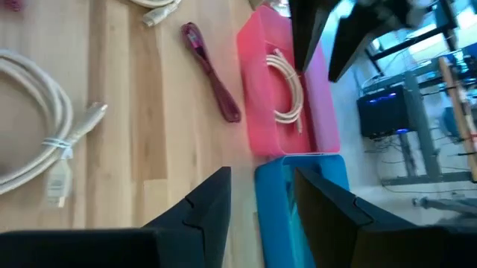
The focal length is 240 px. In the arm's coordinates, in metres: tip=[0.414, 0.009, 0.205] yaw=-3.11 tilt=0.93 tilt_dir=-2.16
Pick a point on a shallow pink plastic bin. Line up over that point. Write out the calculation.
Shallow pink plastic bin: pixel (276, 138)
Where the gripper would land: (135, 202)
Gap right in the picture ≈ 0.168 m
Gap up in the picture ≈ 0.097 m
Picture right, in the arm's axes = (cos(yaw), sin(yaw)) = (cos(-3.11), sin(-3.11)) = (-1.000, -0.032)
Picture up, in the arm's axes = (-sin(yaw), cos(yaw)) = (0.032, -1.000)
Move = gap right * picture right + gap up * picture up = 0.168 * (-1.000, -0.032) + 0.097 * (0.032, -1.000) = (-0.165, -0.102) m
New position = tip + move = (0.414, 0.009) + (-0.165, -0.102) = (0.249, -0.093) m
Distance to move = sqrt((-0.165)^2 + (-0.102)^2) = 0.194 m
Already lined up (within 0.02 m)? 0.194 >= 0.02, so no
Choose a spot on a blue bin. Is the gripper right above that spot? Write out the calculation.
Blue bin: pixel (287, 253)
Where the gripper would land: (135, 202)
Gap right in the picture ≈ 0.198 m
Gap up in the picture ≈ -0.061 m
Picture right, in the arm's axes = (cos(yaw), sin(yaw)) = (cos(-3.11), sin(-3.11)) = (-1.000, -0.032)
Picture up, in the arm's axes = (-sin(yaw), cos(yaw)) = (0.032, -1.000)
Move = gap right * picture right + gap up * picture up = 0.198 * (-1.000, -0.032) + (-0.061) * (0.032, -1.000) = (-0.200, 0.055) m
New position = tip + move = (0.414, 0.009) + (-0.200, 0.055) = (0.214, 0.064) m
Distance to move = sqrt((-0.200)^2 + 0.055^2) = 0.207 m
Lined up (within 0.02 m)? 0.207 >= 0.02, so no
